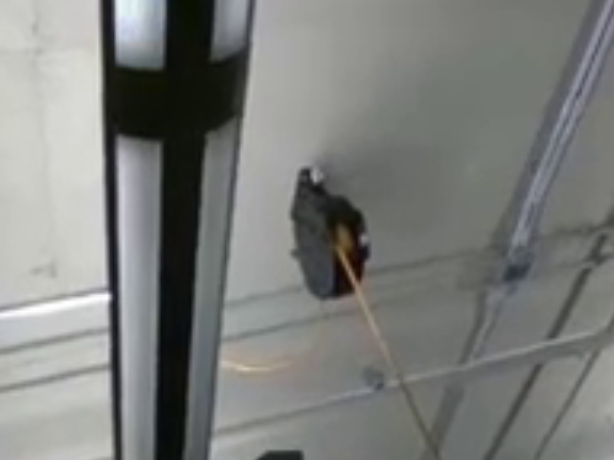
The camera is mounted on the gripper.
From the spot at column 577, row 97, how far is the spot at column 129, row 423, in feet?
Best guess: 4.7 feet.
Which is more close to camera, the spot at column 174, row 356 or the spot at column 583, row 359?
The spot at column 174, row 356, it seems.
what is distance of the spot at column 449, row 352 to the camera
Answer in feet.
Around 10.8 feet.
